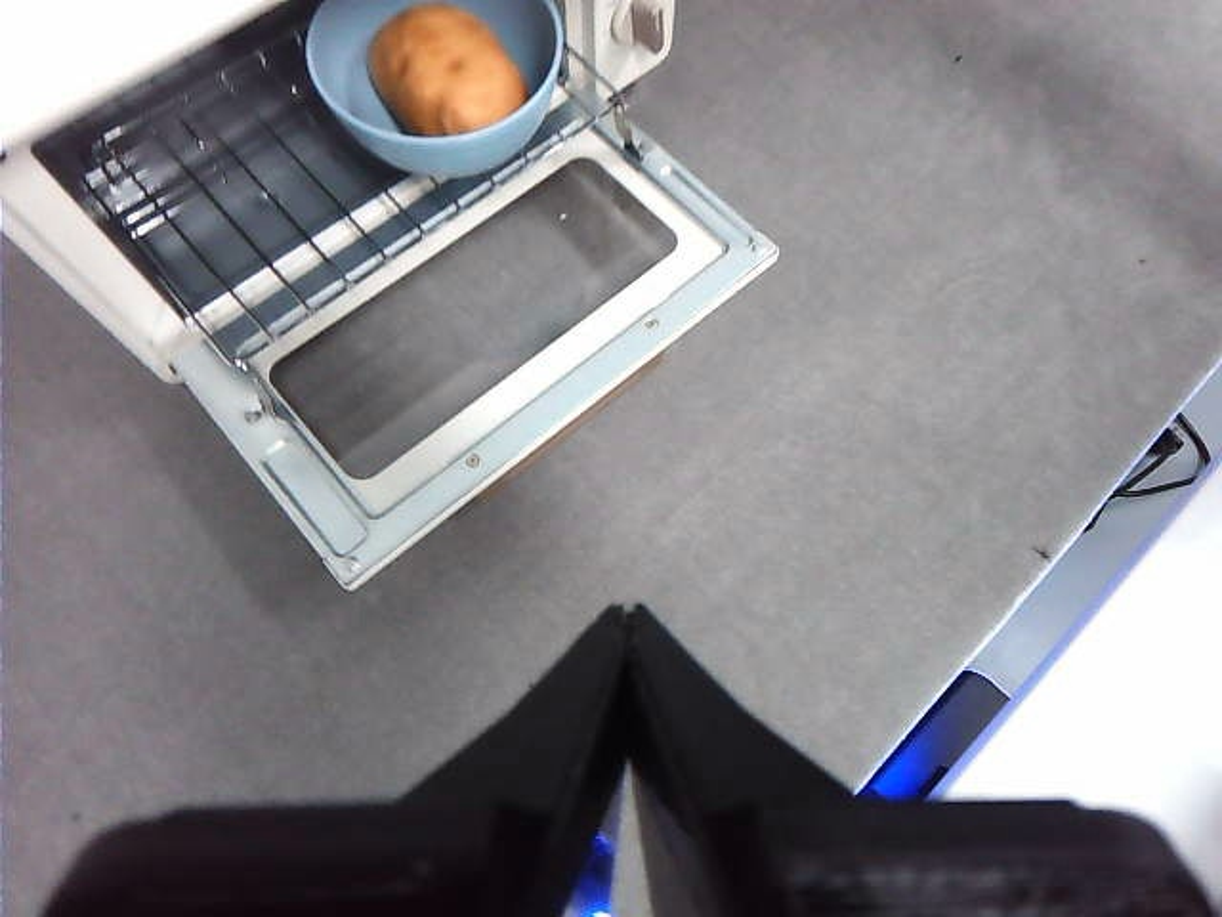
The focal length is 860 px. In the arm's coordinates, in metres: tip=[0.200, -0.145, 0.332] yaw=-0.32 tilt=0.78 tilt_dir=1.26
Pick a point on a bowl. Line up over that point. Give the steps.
Bowl: pixel (335, 85)
Going straight down, the gripper lands at: (637, 800)
Gap right in the image ≈ -0.151 m
Gap up in the image ≈ 0.335 m
Image right, in the arm's axes = (cos(yaw), sin(yaw)) = (cos(-0.32), sin(-0.32)) = (0.949, -0.315)
Image up, in the arm's axes = (-sin(yaw), cos(yaw)) = (0.315, 0.949)
Move = gap right × image right + gap up × image up = -0.151 × (0.949, -0.315) + 0.335 × (0.315, 0.949) = (-0.038, 0.365) m
Target = tip + move = (0.200, -0.145) + (-0.038, 0.365) = (0.162, 0.220) m
Distance to move = √((-0.038)² + 0.365²) = 0.367 m
Lined up to begin with (within 0.02 m)? 0.367 ≥ 0.02, so no
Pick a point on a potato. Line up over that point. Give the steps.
Potato: pixel (445, 69)
Going straight down, the gripper lands at: (637, 800)
Gap right in the image ≈ -0.089 m
Gap up in the image ≈ 0.322 m
Image right, in the arm's axes = (cos(yaw), sin(yaw)) = (cos(-0.32), sin(-0.32)) = (0.949, -0.315)
Image up, in the arm's axes = (-sin(yaw), cos(yaw)) = (0.315, 0.949)
Move = gap right × image right + gap up × image up = -0.089 × (0.949, -0.315) + 0.322 × (0.315, 0.949) = (0.017, 0.334) m
Target = tip + move = (0.200, -0.145) + (0.017, 0.334) = (0.217, 0.189) m
Distance to move = √(0.017² + 0.334²) = 0.334 m
Lined up to begin with (within 0.02 m)? 0.334 ≥ 0.02, so no
